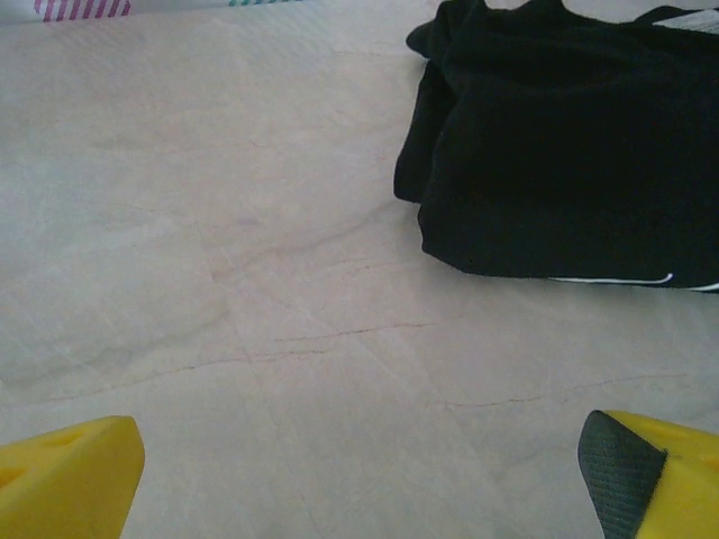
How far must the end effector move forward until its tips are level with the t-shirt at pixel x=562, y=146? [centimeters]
around 10 centimeters
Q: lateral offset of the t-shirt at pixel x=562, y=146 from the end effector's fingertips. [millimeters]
right 74 millimeters
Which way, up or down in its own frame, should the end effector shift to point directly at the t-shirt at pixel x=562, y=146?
up
